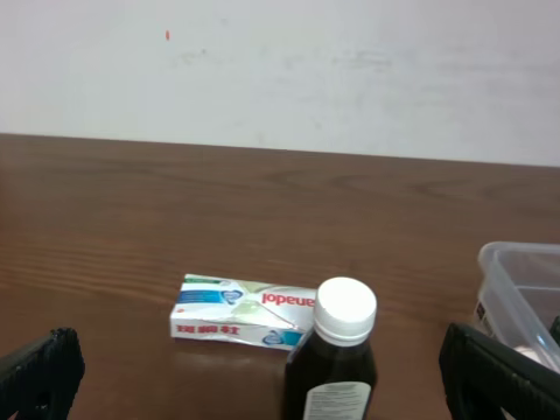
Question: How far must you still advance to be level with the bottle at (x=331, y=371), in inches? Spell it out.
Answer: three inches

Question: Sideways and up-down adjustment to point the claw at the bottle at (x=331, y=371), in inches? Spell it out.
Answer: two inches to the right; three inches down

